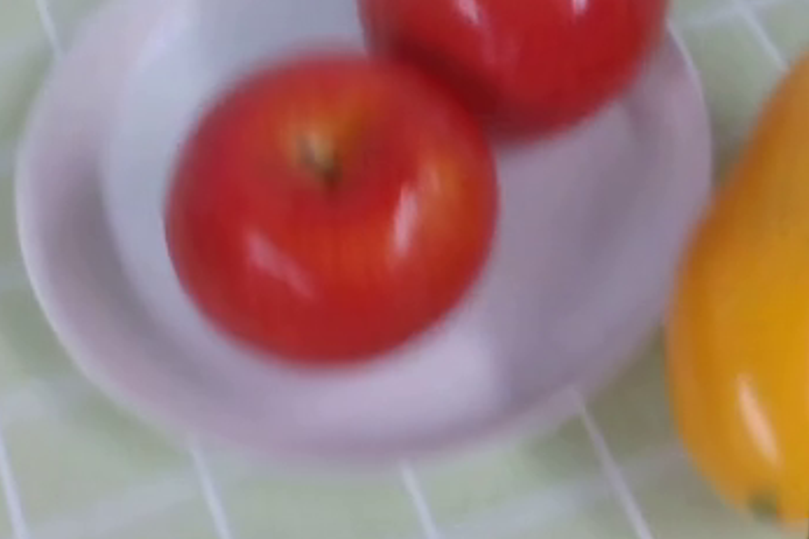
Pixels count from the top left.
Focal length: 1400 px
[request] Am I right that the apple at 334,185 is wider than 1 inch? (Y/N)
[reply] Y
